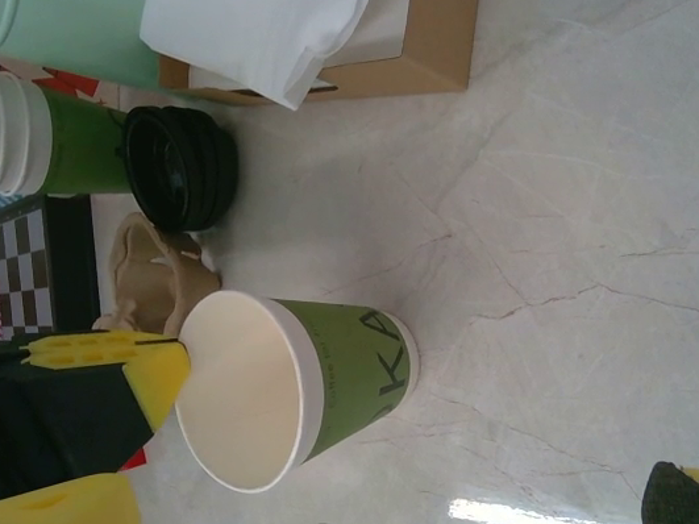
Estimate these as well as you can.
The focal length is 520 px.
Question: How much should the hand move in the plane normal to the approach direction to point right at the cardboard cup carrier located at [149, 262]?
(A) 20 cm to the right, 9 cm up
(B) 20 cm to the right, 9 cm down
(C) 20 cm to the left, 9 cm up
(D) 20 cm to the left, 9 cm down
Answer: D

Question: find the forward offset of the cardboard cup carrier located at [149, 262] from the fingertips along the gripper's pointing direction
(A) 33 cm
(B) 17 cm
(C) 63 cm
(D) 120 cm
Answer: A

